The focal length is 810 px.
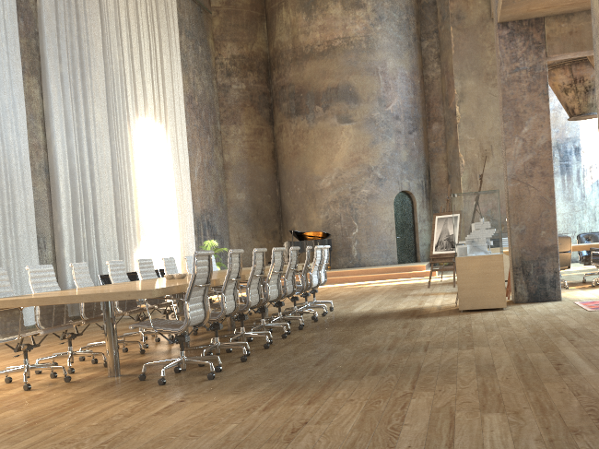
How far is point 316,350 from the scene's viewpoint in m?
7.66

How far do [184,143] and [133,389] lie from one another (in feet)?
54.6

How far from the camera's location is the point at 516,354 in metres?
6.48

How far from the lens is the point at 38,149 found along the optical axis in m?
14.6

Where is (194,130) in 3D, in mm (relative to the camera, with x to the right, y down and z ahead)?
(-3056, -2722, 23775)

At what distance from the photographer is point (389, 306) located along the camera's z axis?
12593mm

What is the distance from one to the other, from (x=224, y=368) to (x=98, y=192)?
1045 centimetres

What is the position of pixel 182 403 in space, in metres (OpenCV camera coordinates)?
(-0.79, 1.20, 5.31)

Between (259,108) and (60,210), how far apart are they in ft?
43.3

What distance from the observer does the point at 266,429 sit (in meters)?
4.34

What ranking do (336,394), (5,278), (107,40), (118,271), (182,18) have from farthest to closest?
(182,18), (107,40), (118,271), (5,278), (336,394)

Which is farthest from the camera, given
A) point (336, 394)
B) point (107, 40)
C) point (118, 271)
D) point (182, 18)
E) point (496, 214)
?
point (496, 214)

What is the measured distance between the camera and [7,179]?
13.1 meters

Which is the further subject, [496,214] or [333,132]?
[496,214]

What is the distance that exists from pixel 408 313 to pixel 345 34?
1612 centimetres

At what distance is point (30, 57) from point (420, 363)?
1098 centimetres

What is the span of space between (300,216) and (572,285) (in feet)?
42.1

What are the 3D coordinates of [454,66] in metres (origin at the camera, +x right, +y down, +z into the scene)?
(3.42, -3.45, 18.47)

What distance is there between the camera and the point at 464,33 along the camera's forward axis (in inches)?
726

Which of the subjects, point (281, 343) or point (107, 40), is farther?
point (107, 40)

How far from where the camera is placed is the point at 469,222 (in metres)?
51.3

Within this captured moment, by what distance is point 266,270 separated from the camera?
9.63 metres

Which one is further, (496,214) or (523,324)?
(496,214)
